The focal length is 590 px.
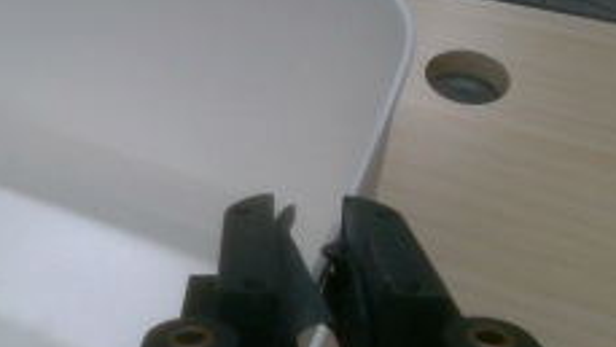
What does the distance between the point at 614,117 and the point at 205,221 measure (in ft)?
0.779

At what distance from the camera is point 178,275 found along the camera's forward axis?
0.266 m

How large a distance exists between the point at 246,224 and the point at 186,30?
0.143 m

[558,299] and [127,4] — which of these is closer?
[127,4]

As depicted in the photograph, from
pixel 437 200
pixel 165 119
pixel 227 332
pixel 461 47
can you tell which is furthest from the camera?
pixel 461 47

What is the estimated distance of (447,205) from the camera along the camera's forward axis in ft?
0.991

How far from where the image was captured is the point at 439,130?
13.21 inches

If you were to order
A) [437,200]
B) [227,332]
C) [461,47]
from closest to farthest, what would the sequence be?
[227,332] < [437,200] < [461,47]

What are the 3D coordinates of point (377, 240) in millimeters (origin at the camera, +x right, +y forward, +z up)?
(10, 88, -10)

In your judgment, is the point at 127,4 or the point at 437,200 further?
the point at 437,200

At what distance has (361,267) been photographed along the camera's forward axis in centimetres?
8.6

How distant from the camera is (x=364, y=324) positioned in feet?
0.268

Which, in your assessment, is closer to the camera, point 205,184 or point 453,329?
point 453,329

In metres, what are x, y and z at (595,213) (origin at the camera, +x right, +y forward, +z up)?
(0.141, 0.302, -0.021)

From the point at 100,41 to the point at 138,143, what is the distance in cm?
5.1

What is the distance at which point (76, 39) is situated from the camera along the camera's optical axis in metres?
0.238

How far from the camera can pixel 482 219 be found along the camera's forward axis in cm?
29.7

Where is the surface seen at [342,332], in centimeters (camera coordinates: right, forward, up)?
(0.5, 9.2, -2.5)

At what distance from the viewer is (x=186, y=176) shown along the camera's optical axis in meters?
0.267

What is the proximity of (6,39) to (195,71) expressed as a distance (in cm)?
9.2

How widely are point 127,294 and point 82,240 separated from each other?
39 millimetres

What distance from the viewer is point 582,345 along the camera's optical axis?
0.841 feet
